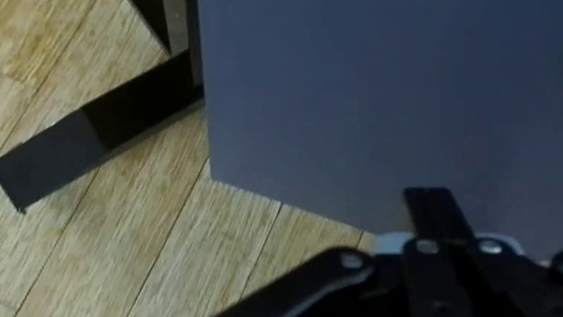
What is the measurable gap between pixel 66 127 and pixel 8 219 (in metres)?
0.196

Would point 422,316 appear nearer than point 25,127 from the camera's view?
Yes

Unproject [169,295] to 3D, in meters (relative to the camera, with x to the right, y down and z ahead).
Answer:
(-0.162, 0.199, 0.799)

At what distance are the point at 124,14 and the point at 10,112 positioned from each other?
0.747 ft

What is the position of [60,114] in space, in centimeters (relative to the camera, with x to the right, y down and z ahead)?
(-33.0, -6.5, 84.4)

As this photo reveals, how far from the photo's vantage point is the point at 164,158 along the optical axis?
845 millimetres

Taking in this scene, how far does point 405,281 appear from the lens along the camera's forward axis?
11.0cm

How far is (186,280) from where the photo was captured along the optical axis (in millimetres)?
806

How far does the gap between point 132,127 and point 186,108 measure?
7.2cm

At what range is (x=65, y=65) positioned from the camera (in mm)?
862

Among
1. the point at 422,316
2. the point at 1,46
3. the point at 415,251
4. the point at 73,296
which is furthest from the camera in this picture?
the point at 1,46

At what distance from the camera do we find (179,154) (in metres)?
0.848

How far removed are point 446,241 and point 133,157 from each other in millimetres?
758

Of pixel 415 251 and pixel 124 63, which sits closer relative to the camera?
pixel 415 251

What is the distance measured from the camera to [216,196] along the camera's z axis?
840 millimetres

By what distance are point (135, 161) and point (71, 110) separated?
0.404 feet

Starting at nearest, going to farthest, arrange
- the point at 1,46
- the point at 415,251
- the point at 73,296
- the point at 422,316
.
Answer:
the point at 422,316
the point at 415,251
the point at 73,296
the point at 1,46

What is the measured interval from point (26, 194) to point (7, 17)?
32.9 cm

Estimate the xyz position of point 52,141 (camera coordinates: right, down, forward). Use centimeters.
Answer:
(-28.6, -2.0, 70.6)

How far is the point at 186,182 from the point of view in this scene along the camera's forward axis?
0.840 m

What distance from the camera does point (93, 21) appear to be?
883 millimetres

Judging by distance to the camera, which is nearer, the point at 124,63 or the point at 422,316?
the point at 422,316

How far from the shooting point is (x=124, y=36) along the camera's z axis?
883 mm
